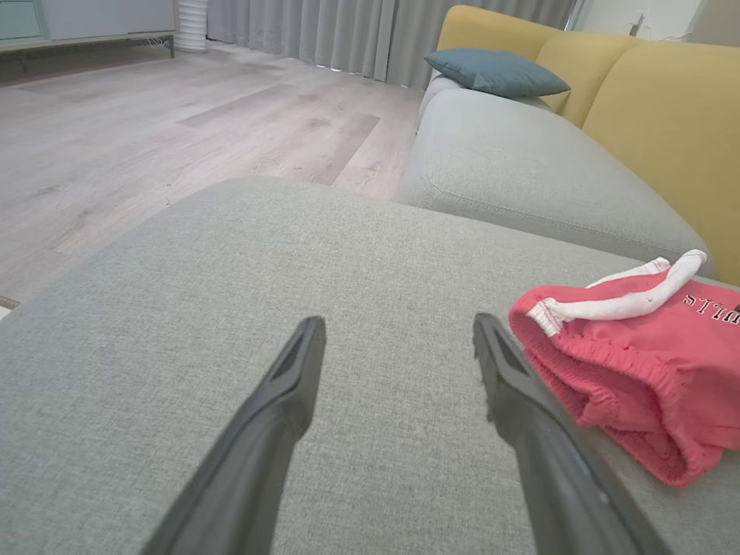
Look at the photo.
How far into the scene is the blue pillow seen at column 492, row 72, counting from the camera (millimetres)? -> 1499 mm
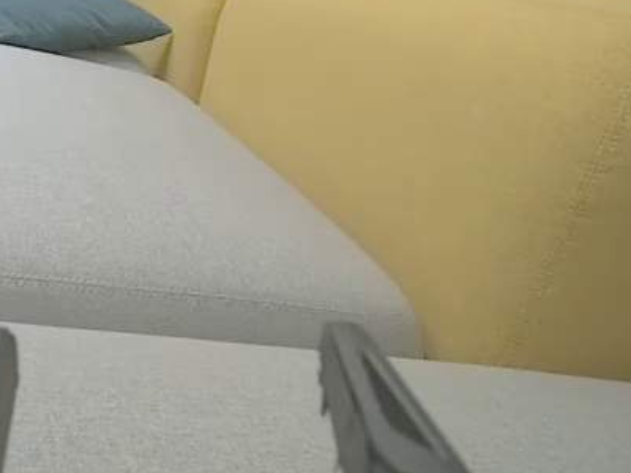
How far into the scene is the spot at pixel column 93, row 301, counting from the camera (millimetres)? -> 631 mm
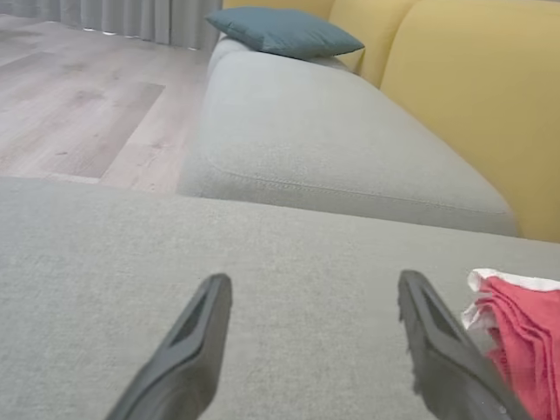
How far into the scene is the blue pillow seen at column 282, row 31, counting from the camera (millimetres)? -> 1619 mm
